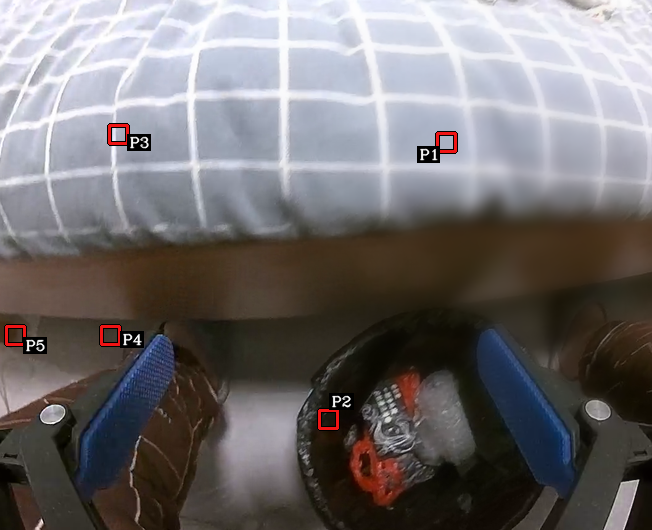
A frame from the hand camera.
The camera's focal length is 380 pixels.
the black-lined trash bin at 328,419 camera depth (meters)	0.377
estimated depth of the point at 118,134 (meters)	0.173
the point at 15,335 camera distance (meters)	0.647
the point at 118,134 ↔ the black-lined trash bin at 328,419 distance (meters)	0.329
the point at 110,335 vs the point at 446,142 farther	point at 110,335
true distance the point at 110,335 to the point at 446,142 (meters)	0.717
